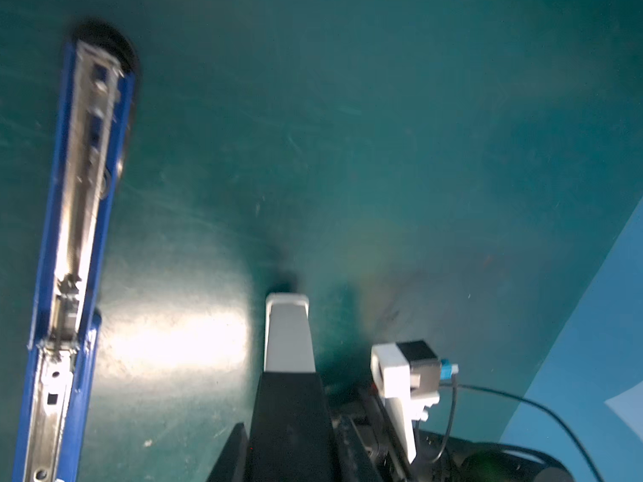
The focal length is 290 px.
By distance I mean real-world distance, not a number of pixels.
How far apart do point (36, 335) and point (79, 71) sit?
12.3 centimetres

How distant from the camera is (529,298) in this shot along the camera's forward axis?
0.434 meters

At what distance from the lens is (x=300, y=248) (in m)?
0.220

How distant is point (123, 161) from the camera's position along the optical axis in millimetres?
142

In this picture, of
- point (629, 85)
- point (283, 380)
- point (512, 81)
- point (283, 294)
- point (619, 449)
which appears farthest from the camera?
point (619, 449)

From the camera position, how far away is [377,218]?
0.247m

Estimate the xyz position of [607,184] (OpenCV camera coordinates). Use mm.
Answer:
(360, -67, 415)

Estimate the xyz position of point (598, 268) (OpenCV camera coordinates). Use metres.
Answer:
(0.432, 0.042, 0.506)

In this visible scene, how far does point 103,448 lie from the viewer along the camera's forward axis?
192 mm

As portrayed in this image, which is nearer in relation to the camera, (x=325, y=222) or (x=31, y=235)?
(x=31, y=235)

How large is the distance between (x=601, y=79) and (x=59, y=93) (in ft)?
1.477

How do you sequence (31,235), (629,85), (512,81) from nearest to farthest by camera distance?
(31,235)
(512,81)
(629,85)

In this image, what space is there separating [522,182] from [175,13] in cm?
34.0

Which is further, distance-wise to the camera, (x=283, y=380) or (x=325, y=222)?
(x=325, y=222)

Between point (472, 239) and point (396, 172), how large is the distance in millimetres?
136

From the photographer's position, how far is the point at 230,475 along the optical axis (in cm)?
6.4

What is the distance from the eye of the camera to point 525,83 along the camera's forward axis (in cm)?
27.5

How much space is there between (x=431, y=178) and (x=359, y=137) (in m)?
0.084

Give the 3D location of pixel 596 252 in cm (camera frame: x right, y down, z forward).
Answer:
(40.6, 1.7, 47.9)

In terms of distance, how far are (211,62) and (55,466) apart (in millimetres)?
243

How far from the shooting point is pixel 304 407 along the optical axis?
93 millimetres

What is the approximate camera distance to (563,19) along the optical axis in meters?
0.270

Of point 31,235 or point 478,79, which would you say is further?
point 478,79
